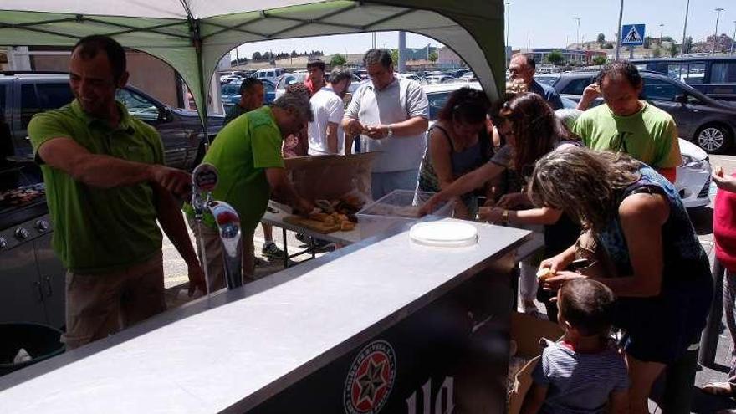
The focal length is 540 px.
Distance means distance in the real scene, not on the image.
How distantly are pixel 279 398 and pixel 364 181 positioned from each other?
9.05 ft

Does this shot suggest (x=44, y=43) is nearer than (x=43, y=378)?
No

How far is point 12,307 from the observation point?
2639mm

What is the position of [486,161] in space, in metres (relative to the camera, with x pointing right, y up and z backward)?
(0.70, 0.27, -3.21)

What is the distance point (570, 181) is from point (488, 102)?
56.2 inches

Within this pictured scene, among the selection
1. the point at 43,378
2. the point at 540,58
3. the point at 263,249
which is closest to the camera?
the point at 43,378

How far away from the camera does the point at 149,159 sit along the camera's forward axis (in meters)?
2.24

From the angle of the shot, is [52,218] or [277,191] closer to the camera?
[52,218]

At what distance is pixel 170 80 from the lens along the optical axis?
14.9 m

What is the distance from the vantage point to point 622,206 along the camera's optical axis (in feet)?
5.85

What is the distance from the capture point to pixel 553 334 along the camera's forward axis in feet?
7.69

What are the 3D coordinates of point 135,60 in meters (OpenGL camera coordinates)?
(-6.24, 3.94, -14.51)

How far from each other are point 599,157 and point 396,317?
102 centimetres

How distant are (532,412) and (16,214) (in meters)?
2.54

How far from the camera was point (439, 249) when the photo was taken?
178 centimetres

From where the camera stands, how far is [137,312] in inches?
91.2

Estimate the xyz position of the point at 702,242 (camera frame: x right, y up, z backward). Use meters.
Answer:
(3.35, -0.35, -5.39)

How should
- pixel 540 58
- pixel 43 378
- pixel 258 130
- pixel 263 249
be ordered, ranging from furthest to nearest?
1. pixel 540 58
2. pixel 263 249
3. pixel 258 130
4. pixel 43 378

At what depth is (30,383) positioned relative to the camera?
101 centimetres

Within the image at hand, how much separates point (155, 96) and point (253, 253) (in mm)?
13117

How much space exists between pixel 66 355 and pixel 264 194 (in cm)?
200

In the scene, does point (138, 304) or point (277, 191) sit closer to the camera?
point (138, 304)

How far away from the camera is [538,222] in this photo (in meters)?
2.62
